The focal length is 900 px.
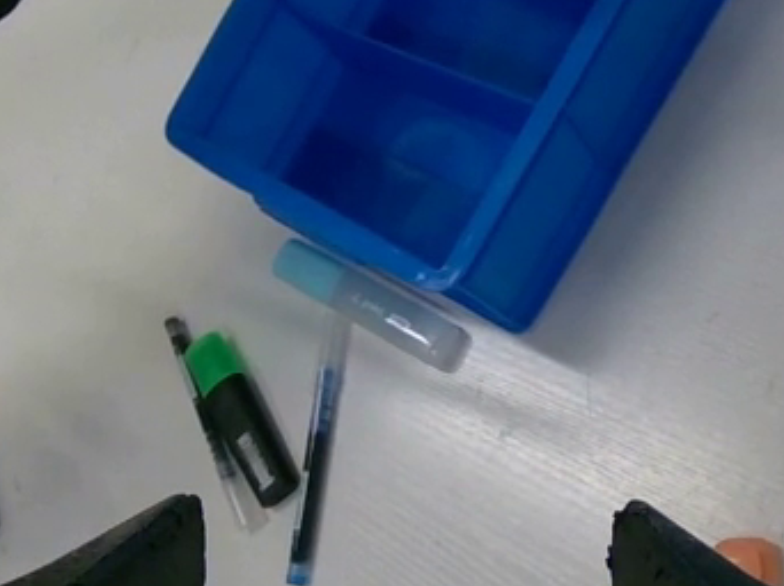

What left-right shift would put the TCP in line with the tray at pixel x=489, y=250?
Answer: right: 25 mm
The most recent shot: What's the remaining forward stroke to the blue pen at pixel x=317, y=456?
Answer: 197 mm
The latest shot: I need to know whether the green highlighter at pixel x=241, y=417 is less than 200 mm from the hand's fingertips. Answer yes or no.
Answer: no
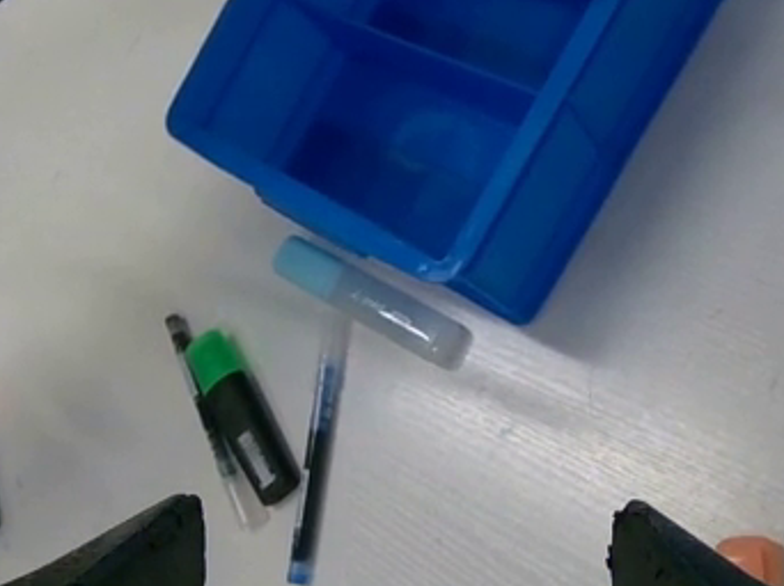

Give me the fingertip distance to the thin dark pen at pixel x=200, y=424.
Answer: 377 mm
